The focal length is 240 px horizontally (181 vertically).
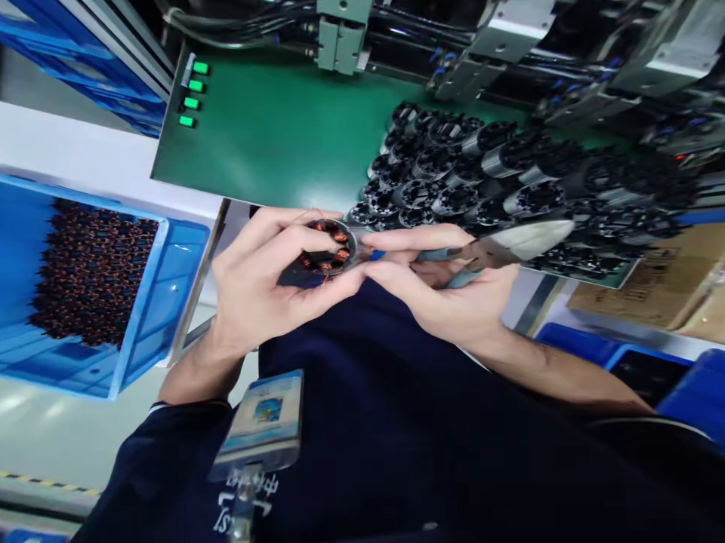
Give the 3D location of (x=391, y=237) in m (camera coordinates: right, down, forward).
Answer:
(0.015, -0.025, 0.140)

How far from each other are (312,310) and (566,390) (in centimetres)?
26.7

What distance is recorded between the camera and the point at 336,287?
0.538 ft

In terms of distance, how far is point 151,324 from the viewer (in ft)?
1.27

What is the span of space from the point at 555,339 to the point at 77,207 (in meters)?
1.14

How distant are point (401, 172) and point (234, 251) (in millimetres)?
331

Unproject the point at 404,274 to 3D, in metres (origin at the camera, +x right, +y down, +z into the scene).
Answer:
(0.024, 0.002, 0.151)

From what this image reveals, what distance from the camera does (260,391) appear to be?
0.23m

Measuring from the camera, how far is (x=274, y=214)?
0.483 feet

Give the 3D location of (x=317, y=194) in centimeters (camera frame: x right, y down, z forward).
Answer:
(-8.6, -19.4, 44.4)

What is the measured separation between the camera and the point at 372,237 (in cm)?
13.9

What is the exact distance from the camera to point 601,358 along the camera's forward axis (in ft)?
1.96

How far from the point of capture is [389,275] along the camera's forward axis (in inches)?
5.87

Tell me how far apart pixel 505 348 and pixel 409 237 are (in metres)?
0.16

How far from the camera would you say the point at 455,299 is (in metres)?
0.17

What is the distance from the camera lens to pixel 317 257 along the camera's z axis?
167 millimetres
